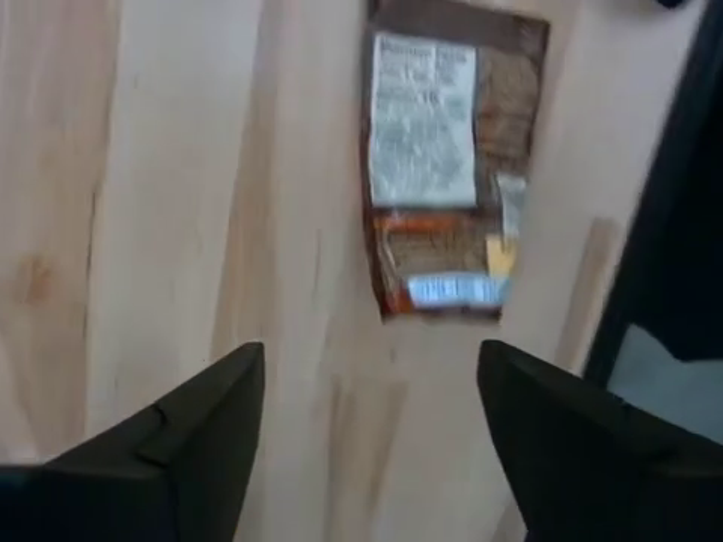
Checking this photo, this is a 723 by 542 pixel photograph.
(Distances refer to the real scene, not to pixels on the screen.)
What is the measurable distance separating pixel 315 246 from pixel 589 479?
0.138m

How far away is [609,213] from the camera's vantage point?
0.235 metres

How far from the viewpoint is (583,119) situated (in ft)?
0.711

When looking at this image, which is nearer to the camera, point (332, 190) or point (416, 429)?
point (332, 190)

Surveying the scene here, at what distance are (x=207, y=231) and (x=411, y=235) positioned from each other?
7.5 centimetres

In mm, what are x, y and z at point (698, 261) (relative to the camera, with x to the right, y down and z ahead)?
(322, -9, 487)

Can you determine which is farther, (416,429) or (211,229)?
(416,429)

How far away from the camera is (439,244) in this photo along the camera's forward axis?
17.7 centimetres

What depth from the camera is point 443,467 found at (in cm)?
24.7

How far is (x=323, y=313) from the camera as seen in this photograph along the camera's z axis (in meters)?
0.202

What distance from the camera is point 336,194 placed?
0.624ft

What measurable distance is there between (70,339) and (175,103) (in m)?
0.094

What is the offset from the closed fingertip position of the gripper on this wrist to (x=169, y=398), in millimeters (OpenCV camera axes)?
(-33, 0, -35)

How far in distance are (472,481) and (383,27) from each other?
218mm

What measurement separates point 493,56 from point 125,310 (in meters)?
0.169

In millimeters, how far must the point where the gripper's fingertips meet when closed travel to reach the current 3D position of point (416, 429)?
139

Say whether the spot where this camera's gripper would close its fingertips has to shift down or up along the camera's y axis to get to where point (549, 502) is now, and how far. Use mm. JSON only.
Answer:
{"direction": "down", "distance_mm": 18}

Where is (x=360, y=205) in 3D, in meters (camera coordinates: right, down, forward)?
(-0.001, -0.026, 0.195)

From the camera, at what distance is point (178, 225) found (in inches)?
6.84

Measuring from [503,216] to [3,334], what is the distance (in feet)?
0.607

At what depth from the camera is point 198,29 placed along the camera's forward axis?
0.159 m

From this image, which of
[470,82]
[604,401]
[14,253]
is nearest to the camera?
[604,401]

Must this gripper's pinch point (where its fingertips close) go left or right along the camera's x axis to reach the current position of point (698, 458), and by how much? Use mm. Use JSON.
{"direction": "right", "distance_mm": 38}

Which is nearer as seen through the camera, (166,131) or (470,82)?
(166,131)

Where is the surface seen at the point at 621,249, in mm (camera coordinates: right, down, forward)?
(125, -11, 244)

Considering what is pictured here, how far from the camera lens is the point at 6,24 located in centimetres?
14.1

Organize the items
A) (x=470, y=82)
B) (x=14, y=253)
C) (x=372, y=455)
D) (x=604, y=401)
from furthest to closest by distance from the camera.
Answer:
(x=372, y=455)
(x=470, y=82)
(x=14, y=253)
(x=604, y=401)
